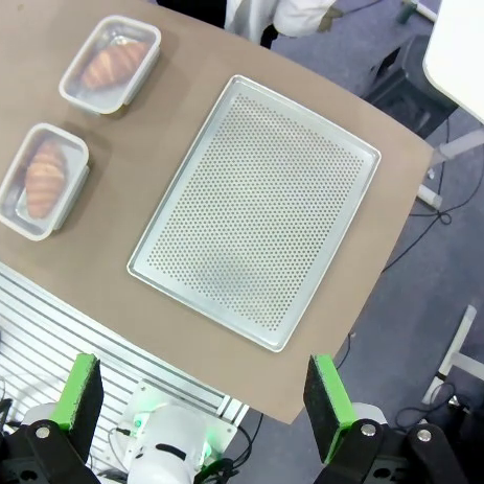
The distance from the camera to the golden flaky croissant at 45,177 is 0.627 m.
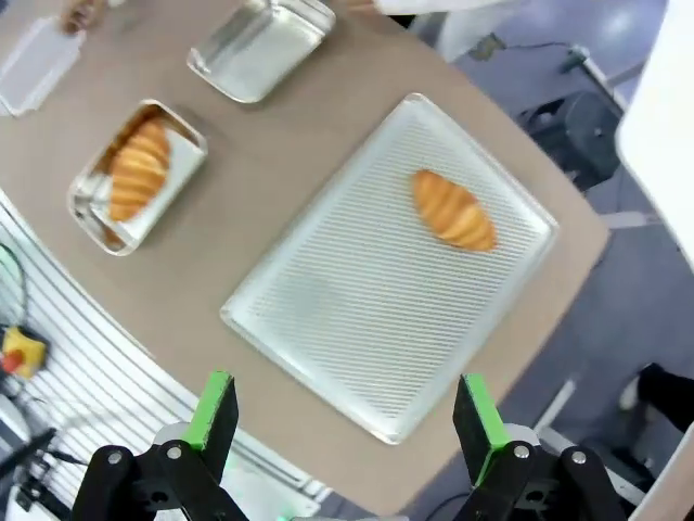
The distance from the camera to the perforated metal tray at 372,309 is 0.522 m.
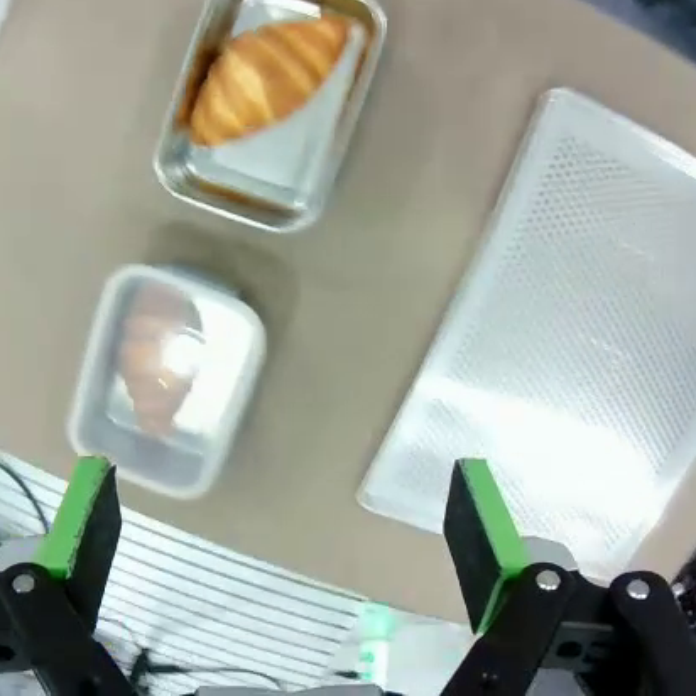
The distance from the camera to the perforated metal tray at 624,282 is 0.475 m.
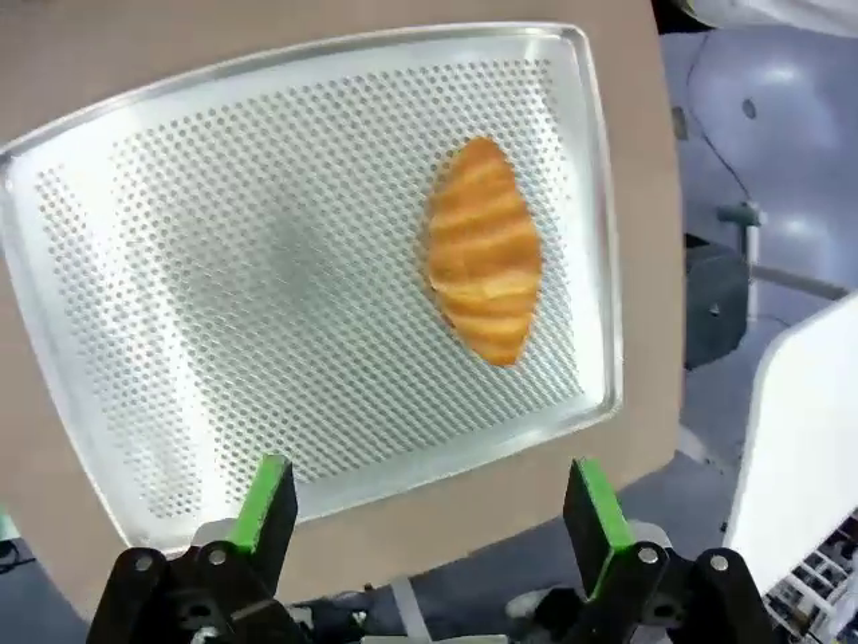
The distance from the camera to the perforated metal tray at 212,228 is 0.266 m.
